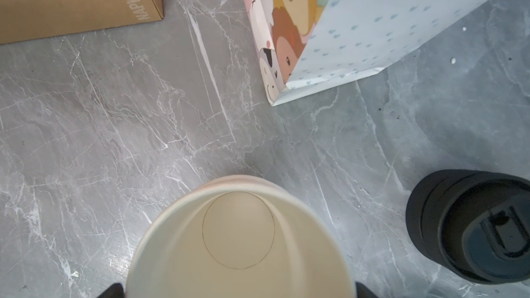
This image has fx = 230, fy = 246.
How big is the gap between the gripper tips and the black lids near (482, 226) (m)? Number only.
0.212
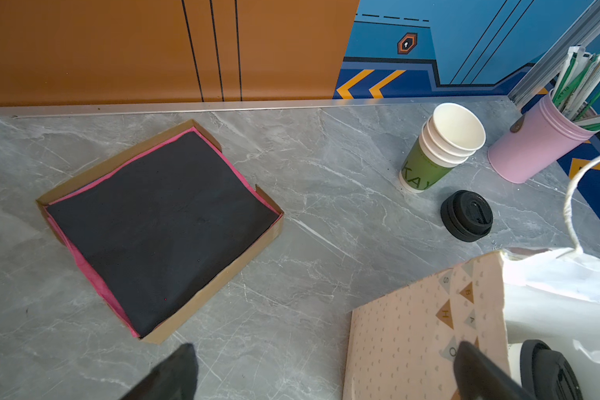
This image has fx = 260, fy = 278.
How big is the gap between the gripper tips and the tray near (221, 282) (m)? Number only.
0.275
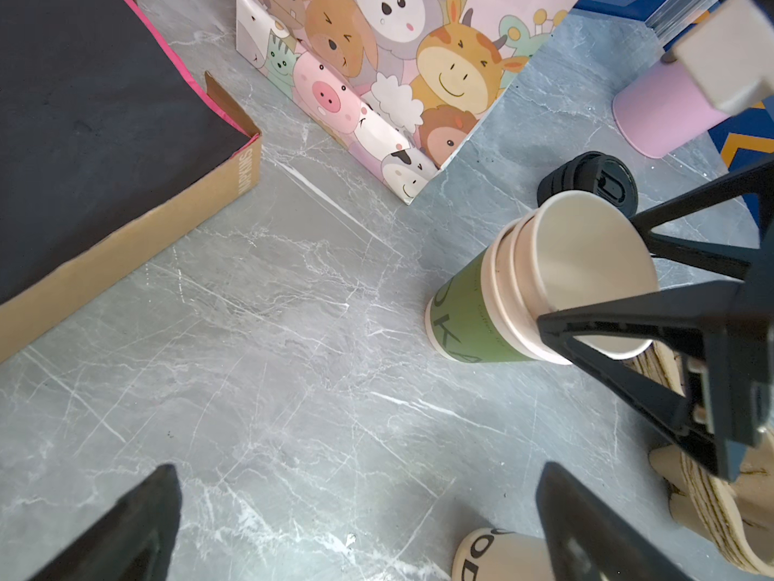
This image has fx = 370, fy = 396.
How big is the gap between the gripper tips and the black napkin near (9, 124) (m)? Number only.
0.277
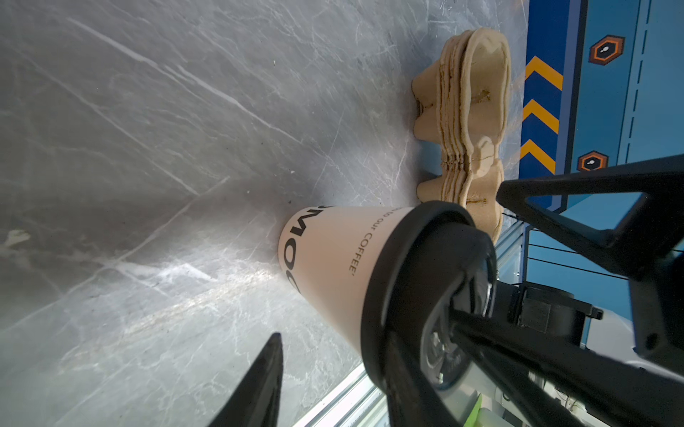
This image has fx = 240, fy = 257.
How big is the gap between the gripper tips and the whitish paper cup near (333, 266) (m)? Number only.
0.033
